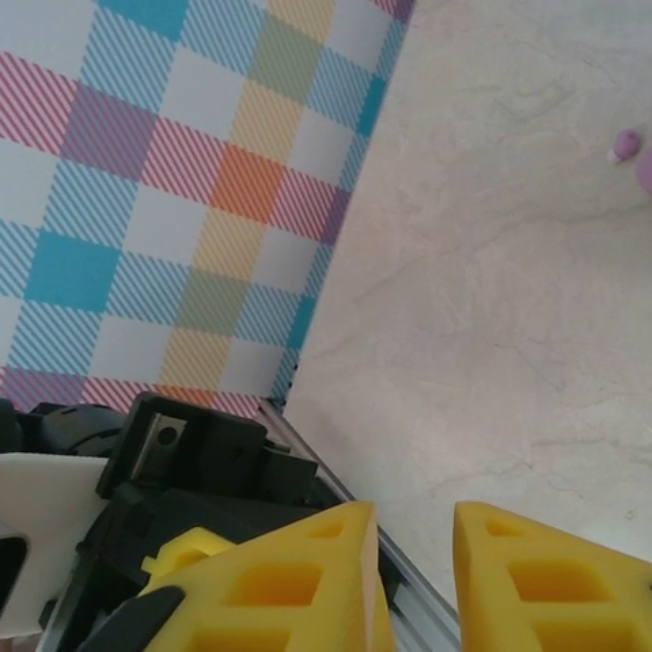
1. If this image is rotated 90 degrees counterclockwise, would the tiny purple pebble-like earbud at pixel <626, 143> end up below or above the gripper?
above
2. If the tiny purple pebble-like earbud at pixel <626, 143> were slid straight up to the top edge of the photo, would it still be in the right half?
yes
